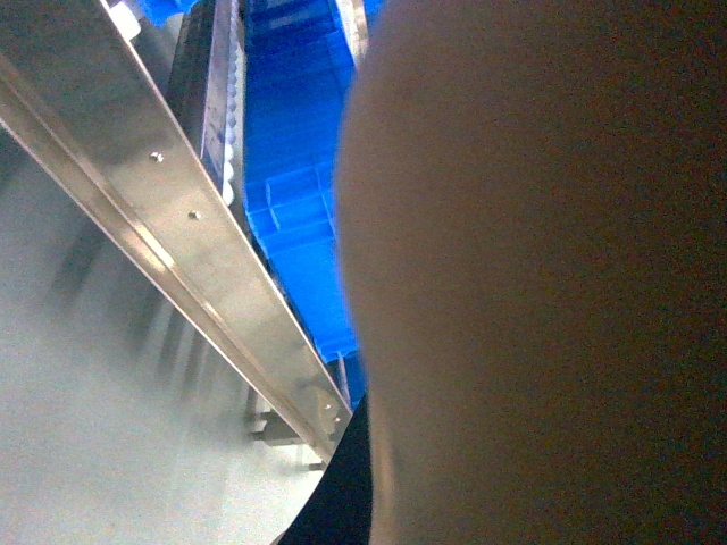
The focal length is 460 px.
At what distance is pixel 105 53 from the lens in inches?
10.66

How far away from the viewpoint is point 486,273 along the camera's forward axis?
0.054 m

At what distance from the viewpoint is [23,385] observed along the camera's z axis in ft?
1.920

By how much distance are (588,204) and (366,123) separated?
0.115ft

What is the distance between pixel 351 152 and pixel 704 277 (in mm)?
49

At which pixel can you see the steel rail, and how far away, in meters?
(172, 227), 0.379 meters

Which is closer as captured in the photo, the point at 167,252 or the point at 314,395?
the point at 167,252

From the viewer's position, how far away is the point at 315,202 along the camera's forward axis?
18.96 inches

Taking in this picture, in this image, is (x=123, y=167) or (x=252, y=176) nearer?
(x=123, y=167)

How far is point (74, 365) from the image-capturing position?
66.7 cm

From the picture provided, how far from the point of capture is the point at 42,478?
0.592 m

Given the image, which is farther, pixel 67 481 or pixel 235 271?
pixel 67 481

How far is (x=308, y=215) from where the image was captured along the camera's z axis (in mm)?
488

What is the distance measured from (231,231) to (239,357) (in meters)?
0.200

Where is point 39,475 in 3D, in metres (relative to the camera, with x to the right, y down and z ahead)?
(-0.433, 0.249, 0.589)

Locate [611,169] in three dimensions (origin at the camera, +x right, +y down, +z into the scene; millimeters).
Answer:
(25, -12, 47)

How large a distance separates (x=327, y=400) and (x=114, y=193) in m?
0.405

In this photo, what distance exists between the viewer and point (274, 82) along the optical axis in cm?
67.4
